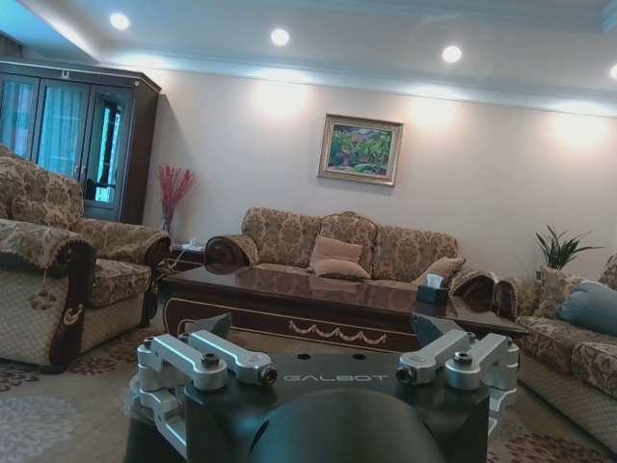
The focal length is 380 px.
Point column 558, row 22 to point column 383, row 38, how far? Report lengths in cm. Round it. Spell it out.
one hundred thirty-one centimetres
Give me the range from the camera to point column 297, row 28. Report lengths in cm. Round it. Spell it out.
three hundred thirty-four centimetres
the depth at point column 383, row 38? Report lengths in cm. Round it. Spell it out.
three hundred twenty-nine centimetres
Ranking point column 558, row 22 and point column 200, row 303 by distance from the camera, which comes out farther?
point column 558, row 22
